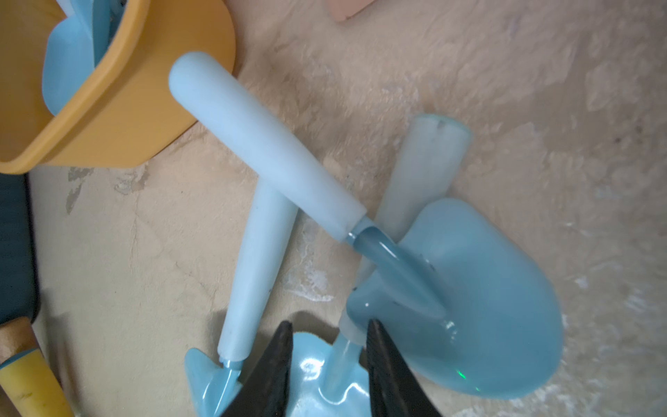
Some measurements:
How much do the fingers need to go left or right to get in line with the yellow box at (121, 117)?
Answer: 111 millimetres left or so.
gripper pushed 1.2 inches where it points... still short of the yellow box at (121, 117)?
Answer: Yep.
